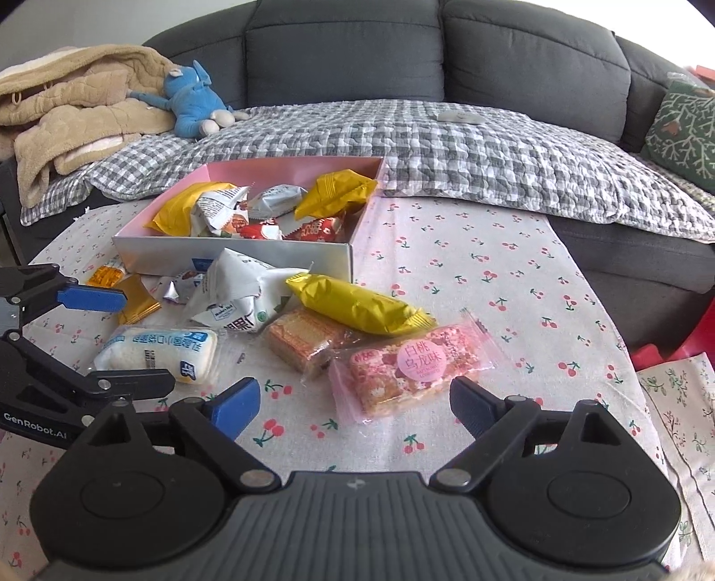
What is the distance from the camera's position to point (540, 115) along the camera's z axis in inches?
26.78

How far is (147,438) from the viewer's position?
0.065 metres

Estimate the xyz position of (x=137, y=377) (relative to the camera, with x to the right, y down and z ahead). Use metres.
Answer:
(-0.112, 0.038, 0.143)

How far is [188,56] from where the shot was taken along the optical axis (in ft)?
2.509

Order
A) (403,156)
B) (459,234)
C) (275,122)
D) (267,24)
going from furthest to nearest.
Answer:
1. (267,24)
2. (275,122)
3. (403,156)
4. (459,234)

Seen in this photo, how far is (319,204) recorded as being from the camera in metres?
0.271

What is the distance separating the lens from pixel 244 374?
0.199 m

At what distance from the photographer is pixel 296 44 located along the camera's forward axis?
0.713 m

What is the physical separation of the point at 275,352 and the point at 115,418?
139mm

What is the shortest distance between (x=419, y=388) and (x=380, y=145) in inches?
13.57

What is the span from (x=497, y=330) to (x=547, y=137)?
41.0 centimetres

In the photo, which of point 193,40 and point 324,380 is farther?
point 193,40

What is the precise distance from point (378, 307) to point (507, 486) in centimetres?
13.9

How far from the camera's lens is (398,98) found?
29.42 inches

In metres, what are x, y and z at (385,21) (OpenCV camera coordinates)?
(0.086, -0.783, 0.673)

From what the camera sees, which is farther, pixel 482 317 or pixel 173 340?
pixel 482 317

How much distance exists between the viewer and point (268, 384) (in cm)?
19.4
